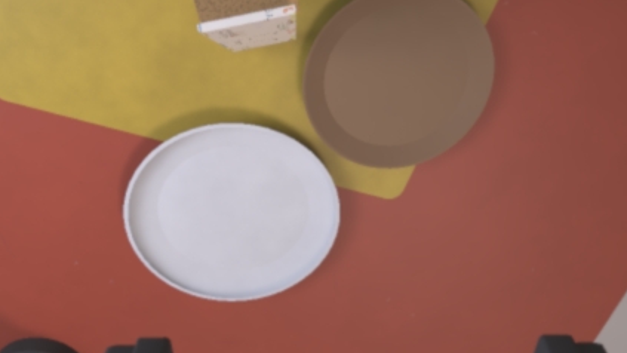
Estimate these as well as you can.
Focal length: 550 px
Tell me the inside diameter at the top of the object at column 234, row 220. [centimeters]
18.0

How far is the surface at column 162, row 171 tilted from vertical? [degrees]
76

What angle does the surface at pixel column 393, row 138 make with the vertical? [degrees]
89

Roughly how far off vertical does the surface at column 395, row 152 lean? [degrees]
66

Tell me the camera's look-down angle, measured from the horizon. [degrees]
59

